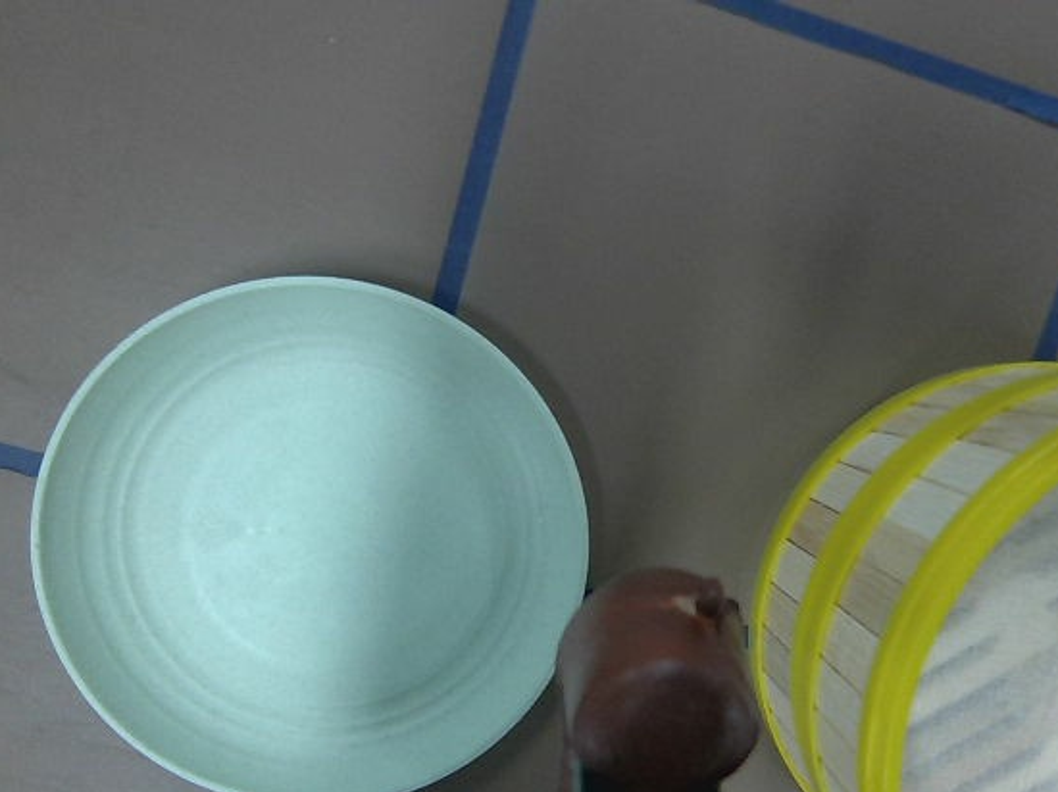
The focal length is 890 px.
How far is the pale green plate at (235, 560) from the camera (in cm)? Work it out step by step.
Real span ≈ 19.8 cm
Edge pixels: (211, 788), (403, 295)
Span in the image = sqrt((403 - 211)^2 + (788 - 295)^2) = 529 px
Depth = focal length * real span / span in the image = 890 * 19.8 / 529 = 33.3 cm
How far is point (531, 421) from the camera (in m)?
0.332
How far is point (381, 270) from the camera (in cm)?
33.8
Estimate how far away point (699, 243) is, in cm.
34.7
